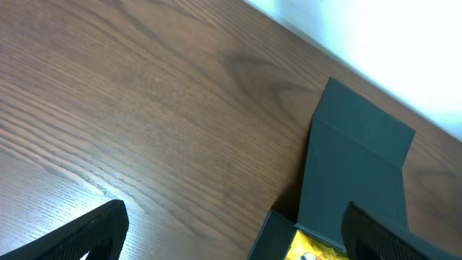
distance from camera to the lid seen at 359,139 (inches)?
The depth is 15.9 inches.

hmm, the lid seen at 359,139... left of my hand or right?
Easy: right.

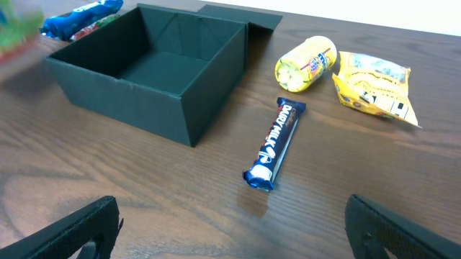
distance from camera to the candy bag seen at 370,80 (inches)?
The depth is 11.9 inches.

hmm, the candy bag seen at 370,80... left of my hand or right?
Easy: right.

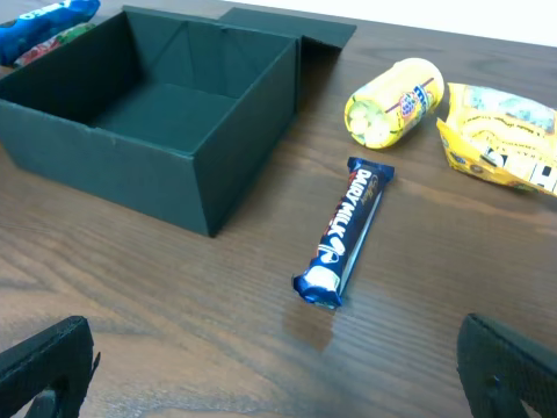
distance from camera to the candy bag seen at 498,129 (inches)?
The depth is 11.9 inches.

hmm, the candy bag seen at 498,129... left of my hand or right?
Easy: right.

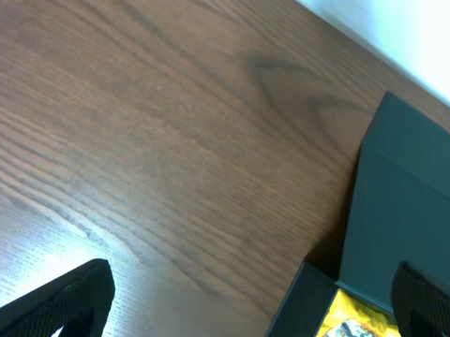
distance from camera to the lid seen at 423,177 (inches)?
The depth is 15.7 inches.

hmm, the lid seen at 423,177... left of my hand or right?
Easy: right.

